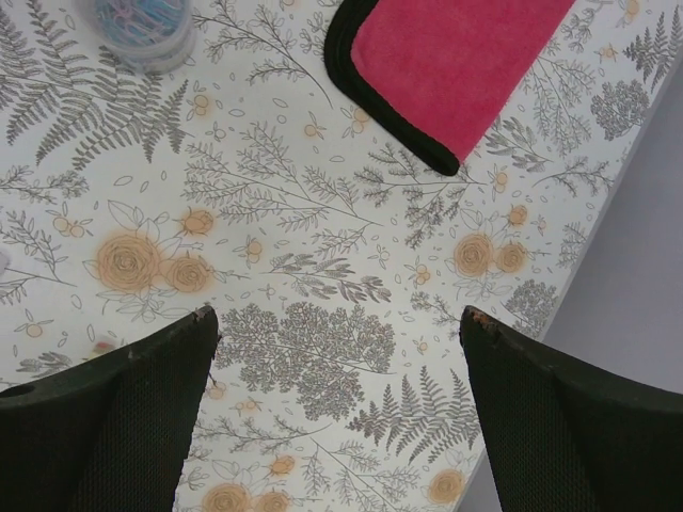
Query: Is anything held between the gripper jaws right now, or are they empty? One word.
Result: Empty
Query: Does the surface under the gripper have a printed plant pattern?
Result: Yes, it's printed with leaves and flowers.
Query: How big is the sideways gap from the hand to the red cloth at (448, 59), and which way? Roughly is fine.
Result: 0.08 meters to the right
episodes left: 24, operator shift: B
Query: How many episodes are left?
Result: 24 episodes
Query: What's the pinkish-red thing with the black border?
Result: A folded cloth
